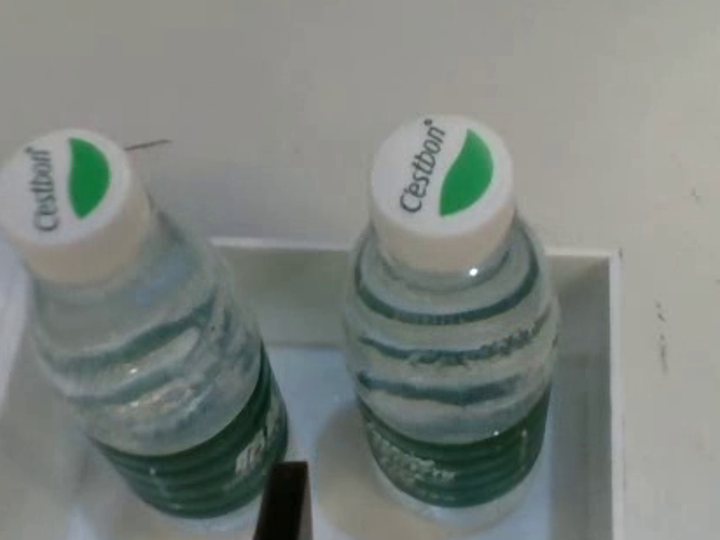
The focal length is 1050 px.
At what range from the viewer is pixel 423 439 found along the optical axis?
296 mm

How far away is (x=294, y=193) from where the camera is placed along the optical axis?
461mm

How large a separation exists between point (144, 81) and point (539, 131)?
0.186m

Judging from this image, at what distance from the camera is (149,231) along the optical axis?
0.249 metres

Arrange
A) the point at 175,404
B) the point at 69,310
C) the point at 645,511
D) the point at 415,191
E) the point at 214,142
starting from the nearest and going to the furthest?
the point at 415,191 < the point at 69,310 < the point at 175,404 < the point at 645,511 < the point at 214,142

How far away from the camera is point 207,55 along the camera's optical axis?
50.5 cm

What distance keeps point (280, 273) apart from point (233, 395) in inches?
3.09

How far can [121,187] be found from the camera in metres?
0.235

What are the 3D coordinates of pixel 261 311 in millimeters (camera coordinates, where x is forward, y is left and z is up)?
(400, 38, -16)

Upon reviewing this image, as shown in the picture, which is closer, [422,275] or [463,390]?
[422,275]

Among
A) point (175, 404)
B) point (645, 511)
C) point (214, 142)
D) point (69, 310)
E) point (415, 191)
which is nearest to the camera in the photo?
point (415, 191)

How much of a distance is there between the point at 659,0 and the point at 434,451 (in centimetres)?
28.1

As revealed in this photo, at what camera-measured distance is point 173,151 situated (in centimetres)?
48.0

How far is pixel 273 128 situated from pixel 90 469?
0.567 ft

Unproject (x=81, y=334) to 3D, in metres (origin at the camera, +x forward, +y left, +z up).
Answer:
(0.263, 0.070, -0.016)

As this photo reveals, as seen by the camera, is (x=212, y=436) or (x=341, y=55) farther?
(x=341, y=55)

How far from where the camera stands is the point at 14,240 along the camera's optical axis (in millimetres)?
233

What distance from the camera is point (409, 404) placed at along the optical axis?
11.10 inches

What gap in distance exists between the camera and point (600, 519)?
1.085ft

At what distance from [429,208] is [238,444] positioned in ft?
0.415

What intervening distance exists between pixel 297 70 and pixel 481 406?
256 millimetres

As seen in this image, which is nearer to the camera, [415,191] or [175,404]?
[415,191]

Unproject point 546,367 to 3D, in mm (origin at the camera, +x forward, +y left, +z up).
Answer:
(286, -50, -27)
